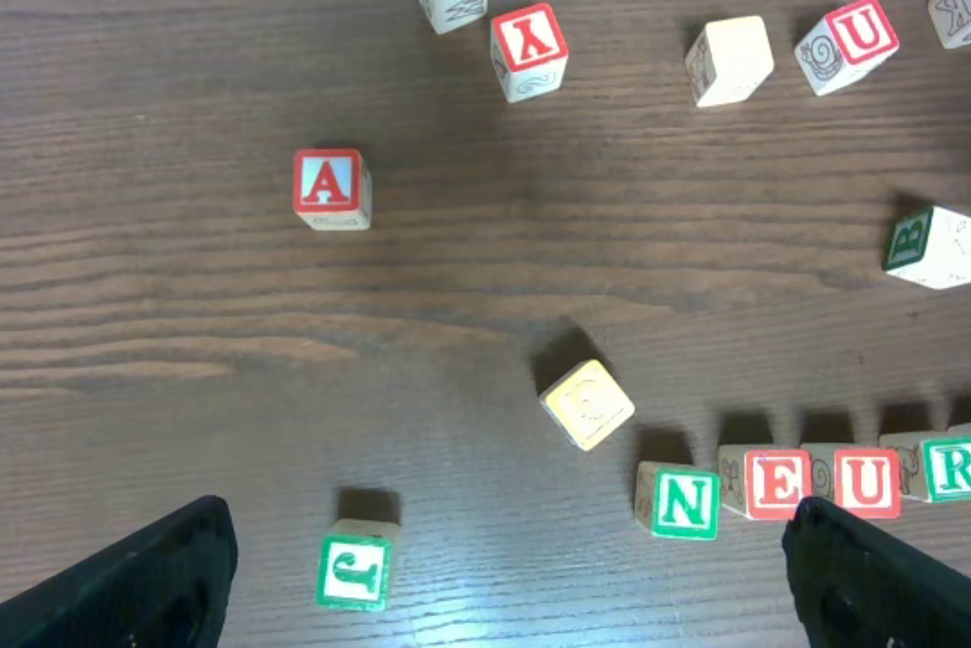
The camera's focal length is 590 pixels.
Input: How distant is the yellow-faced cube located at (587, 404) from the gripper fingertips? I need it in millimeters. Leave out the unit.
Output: 170
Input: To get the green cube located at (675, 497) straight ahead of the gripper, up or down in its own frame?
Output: down
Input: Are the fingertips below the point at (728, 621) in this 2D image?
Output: no
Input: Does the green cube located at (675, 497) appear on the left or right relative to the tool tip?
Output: right
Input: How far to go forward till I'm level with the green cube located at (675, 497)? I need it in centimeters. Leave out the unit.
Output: 12.8
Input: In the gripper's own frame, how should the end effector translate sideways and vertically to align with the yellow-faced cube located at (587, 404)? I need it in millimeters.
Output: right by 36 / down by 74
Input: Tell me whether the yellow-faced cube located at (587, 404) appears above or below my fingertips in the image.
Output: above
